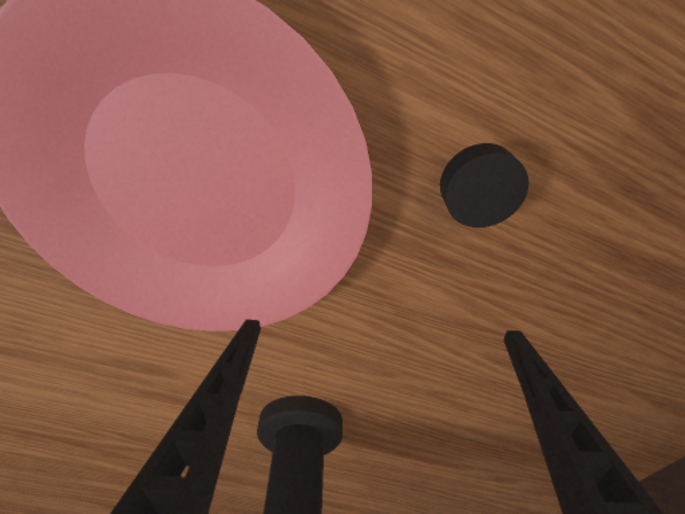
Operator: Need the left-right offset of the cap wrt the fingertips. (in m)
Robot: right 0.067 m
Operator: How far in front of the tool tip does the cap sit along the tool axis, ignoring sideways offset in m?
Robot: 0.120 m
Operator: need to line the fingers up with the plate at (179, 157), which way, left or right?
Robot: left
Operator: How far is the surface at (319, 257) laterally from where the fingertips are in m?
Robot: left 0.038 m
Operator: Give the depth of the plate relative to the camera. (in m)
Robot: 0.243 m
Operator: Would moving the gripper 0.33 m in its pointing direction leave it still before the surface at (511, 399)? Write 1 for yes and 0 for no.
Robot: 0
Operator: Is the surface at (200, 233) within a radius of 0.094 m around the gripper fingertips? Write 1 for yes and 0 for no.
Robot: 0
